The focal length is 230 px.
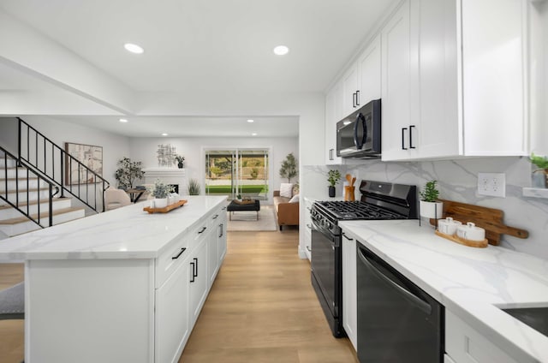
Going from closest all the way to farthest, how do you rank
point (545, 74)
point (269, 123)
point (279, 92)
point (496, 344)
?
point (496, 344), point (545, 74), point (279, 92), point (269, 123)

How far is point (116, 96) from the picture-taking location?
2869 millimetres

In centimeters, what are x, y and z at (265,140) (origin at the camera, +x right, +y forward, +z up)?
(-30, 788, 138)

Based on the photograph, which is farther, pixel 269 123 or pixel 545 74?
pixel 269 123

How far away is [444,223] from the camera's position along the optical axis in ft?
4.40

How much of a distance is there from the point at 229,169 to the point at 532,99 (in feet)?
24.6

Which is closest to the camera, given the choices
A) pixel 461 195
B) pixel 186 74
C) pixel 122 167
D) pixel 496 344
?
pixel 496 344

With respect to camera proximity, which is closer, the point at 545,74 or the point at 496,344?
the point at 496,344

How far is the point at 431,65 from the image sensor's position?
1.20 metres

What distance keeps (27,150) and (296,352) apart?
604cm

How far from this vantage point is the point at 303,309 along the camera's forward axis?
2.15 meters

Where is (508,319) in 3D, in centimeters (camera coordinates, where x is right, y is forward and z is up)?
(62, 62, -37)

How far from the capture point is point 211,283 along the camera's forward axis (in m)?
2.43

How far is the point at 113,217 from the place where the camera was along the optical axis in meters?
1.99

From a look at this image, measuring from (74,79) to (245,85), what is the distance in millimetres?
1765

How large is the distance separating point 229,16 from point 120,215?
1867mm

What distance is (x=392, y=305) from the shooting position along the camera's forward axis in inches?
42.2

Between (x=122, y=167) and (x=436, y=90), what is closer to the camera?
(x=436, y=90)

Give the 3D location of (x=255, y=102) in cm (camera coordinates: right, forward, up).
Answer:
(-26, 332, 113)

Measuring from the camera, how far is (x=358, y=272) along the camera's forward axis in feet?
4.68

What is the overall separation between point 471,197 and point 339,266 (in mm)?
928

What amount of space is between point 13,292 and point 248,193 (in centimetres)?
683

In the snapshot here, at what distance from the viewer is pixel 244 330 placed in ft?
6.12
